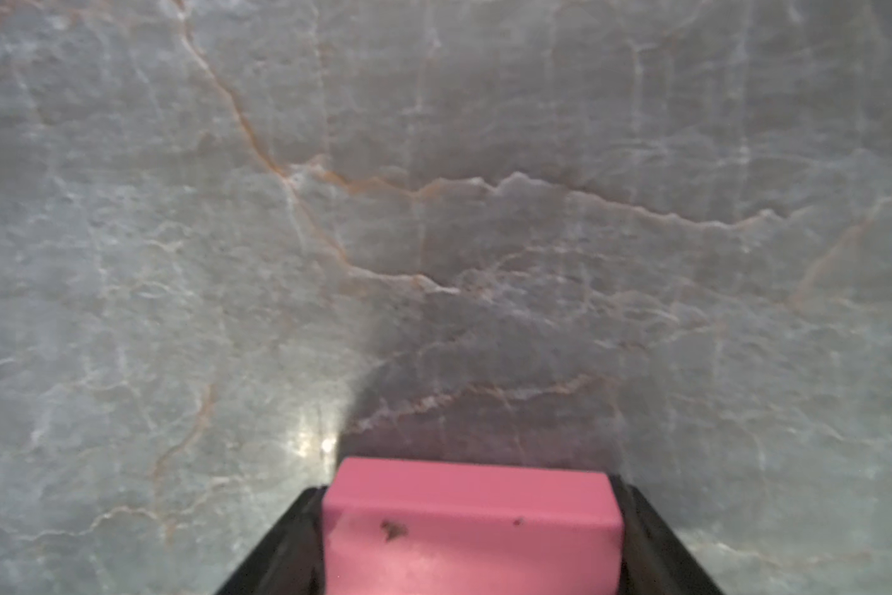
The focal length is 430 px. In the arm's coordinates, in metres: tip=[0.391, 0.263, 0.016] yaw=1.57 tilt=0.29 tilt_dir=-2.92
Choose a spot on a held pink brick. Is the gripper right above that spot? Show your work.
Held pink brick: pixel (470, 562)
Where the gripper would land: (463, 519)
Offset right in the picture ≈ 0.002 m
Offset up in the picture ≈ 0.000 m
Picture right, in the arm's axes = (cos(yaw), sin(yaw)) = (cos(1.57), sin(1.57)) = (0.001, 1.000)
Picture up, in the arm's axes = (-sin(yaw), cos(yaw)) = (-1.000, 0.001)
Move = offset right * picture right + offset up * picture up = 0.002 * (0.001, 1.000) + 0.000 * (-1.000, 0.001) = (0.000, 0.002) m
New position = tip + move = (0.391, 0.263) + (0.000, 0.002) = (0.391, 0.265) m
Length of the move = sqrt(0.000^2 + 0.002^2) = 0.002 m
Lined up (within 0.02 m)? 0.002 < 0.02, so yes
